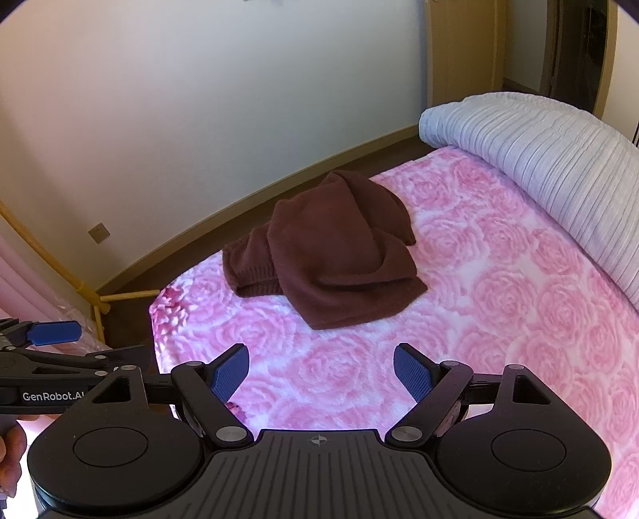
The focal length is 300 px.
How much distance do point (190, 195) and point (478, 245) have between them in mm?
1201

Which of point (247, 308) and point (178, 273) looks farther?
point (178, 273)

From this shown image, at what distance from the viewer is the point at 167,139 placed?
1002mm

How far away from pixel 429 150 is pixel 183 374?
181.0cm

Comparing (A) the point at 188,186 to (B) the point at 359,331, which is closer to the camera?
(B) the point at 359,331

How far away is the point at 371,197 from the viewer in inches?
21.67

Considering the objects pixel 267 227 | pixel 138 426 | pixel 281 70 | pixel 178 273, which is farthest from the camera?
pixel 178 273

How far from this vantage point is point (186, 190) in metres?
1.21

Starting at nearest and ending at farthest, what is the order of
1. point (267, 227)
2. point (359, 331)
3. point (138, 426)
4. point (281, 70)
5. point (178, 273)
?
point (138, 426) < point (359, 331) < point (267, 227) < point (281, 70) < point (178, 273)

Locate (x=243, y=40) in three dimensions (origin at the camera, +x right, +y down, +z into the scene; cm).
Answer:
(-29.9, -92.3, 86.1)

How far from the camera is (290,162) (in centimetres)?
140.4

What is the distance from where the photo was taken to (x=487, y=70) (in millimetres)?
1369

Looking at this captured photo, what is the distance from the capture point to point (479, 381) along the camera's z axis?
8.4cm

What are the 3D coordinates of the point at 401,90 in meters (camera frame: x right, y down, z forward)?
(0.456, -1.038, 1.383)

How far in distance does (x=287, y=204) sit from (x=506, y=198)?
479mm

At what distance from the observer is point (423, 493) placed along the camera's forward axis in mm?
39

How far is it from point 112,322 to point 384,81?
1.86 meters

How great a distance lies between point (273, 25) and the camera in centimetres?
86.5

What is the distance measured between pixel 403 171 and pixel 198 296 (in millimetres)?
514

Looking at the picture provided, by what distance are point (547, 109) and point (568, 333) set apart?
0.62 metres

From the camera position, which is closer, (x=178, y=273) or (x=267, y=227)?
(x=267, y=227)

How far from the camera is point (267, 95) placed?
3.598 ft

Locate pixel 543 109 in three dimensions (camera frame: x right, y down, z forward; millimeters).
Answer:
(603, -446, 530)
